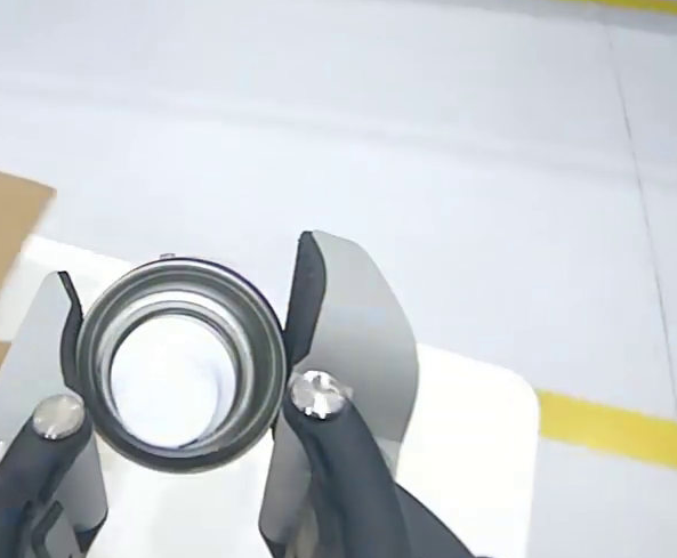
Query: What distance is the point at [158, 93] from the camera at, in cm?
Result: Approximately 161.4 centimetres.
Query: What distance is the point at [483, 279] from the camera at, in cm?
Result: Approximately 137.3 centimetres.
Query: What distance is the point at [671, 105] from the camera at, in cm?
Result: Approximately 177.9 centimetres.
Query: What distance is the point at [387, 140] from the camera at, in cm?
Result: Approximately 159.7 centimetres.
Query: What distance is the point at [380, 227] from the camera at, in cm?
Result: Approximately 142.4 centimetres.
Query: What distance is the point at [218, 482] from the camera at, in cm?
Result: Approximately 42.8 centimetres.
